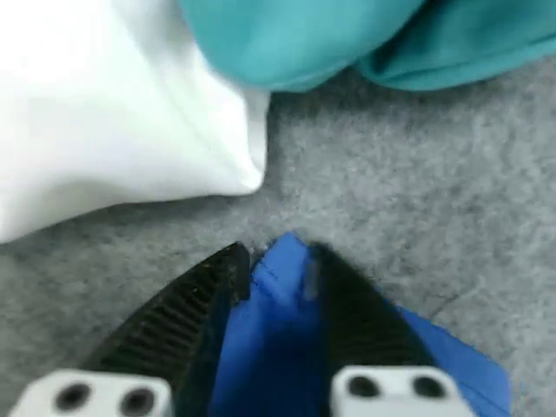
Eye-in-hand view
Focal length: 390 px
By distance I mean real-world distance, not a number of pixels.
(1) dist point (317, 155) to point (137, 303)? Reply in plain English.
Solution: Approximately 73 mm.
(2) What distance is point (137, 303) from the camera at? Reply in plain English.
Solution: Close to 126 mm.
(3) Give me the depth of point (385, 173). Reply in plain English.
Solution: Its depth is about 123 mm.
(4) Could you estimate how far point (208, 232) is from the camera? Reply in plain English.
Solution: About 122 mm.
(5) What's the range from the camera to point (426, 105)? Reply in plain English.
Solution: It's 118 mm away.
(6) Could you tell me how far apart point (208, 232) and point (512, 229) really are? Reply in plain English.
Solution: Looks like 99 mm.
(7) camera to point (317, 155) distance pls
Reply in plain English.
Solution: Roughly 119 mm.
